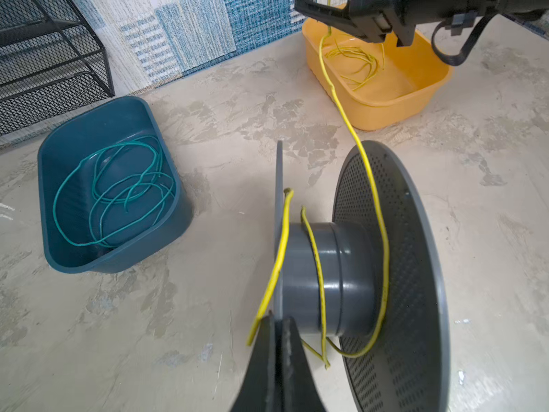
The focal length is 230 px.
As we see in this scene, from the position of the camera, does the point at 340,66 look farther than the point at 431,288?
Yes

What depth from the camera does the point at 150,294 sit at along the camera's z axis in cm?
30.1

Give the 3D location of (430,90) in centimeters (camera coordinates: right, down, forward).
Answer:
(21.8, -15.1, 31.1)

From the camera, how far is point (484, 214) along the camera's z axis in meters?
0.294

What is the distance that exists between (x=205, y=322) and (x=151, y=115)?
0.281 metres

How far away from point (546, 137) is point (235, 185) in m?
0.471

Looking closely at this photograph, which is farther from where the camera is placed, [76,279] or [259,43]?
[259,43]

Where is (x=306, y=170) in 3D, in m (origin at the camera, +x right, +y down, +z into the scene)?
(0.049, -0.052, 0.352)

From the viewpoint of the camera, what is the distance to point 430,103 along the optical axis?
38.1 centimetres

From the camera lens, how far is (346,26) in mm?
189

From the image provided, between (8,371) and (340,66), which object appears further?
(340,66)

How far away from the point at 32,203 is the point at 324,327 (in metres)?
0.494

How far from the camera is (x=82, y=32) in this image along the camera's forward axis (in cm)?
37.4

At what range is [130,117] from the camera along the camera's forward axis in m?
0.391

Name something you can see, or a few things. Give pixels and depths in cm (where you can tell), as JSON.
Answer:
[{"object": "grey spool", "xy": [302, 282]}, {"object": "green cable", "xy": [114, 192]}, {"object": "blue tub", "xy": [71, 263], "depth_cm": 27.9}, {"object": "yellow tub", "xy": [392, 103], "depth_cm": 30.6}, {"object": "yellow cable", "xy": [363, 153]}]

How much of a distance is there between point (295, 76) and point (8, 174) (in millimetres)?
546

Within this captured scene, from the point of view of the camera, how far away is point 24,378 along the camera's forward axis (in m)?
0.279

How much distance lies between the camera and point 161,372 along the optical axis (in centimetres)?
26.5
